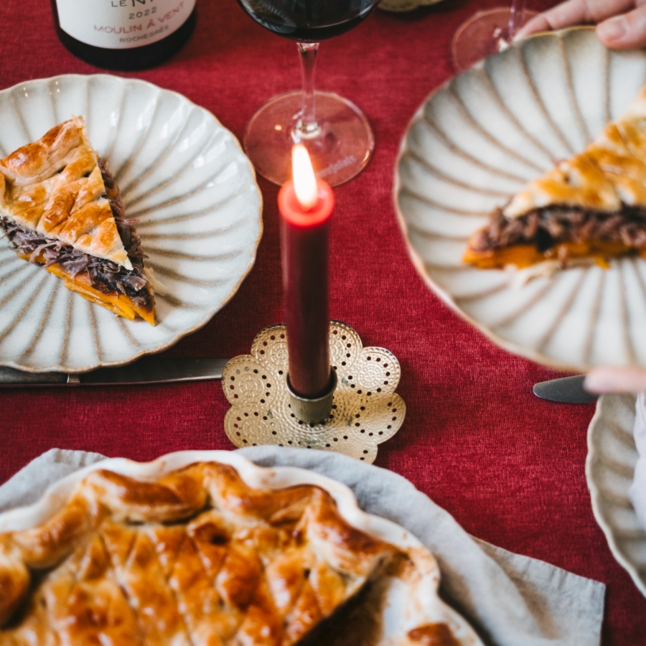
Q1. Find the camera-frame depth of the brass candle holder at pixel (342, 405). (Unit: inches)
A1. 23.6 in.

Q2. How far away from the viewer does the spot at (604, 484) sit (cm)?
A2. 55.7 cm.

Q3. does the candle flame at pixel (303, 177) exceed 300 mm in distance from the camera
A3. Yep.

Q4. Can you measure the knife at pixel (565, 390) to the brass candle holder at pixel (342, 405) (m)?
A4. 0.120 m.

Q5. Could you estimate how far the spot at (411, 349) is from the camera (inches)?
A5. 25.0 in.

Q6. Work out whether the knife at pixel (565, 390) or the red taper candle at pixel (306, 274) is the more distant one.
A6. The knife.

